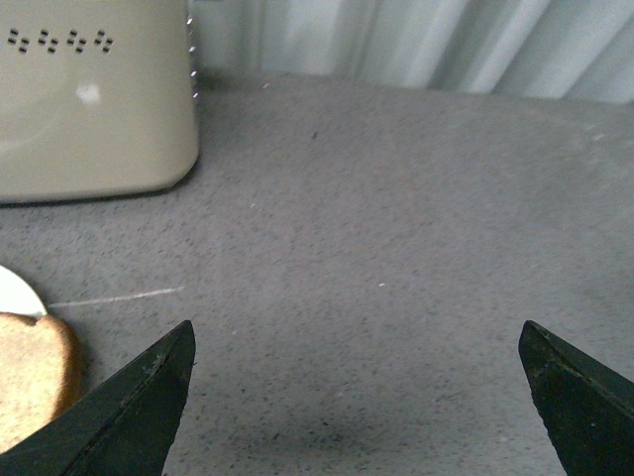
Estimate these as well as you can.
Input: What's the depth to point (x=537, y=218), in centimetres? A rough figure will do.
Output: 42 cm.
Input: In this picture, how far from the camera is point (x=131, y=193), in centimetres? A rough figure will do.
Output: 33 cm.
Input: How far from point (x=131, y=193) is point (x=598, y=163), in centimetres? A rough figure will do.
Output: 54 cm.
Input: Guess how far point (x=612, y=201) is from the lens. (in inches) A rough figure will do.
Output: 18 in.
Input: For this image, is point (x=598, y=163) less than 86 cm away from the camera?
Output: Yes.
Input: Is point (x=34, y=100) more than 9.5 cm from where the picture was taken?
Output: Yes.
